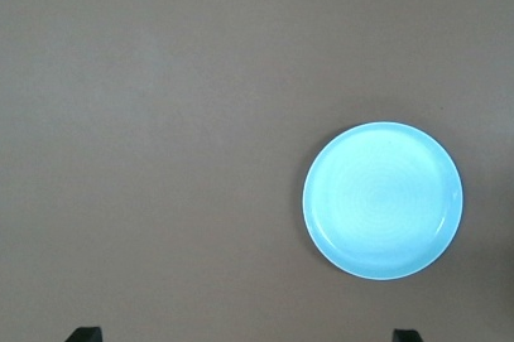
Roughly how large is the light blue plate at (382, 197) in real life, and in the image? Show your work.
Actual size ~ 18.5 cm
Opposite edges: (303, 201), (461, 201)
Size in the image = 461 - 303 = 158 px
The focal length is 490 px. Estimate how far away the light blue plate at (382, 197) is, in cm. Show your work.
Depth = focal length * actual size / size in the image = 490 * 18.5 / 158 = 57.4 cm
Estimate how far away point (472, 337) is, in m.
0.596
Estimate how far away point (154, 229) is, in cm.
60.1
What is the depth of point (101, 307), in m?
0.609
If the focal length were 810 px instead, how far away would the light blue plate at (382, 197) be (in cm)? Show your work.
Depth = focal length * actual size / size in the image = 810 * 18.5 / 158 = 94.8 cm
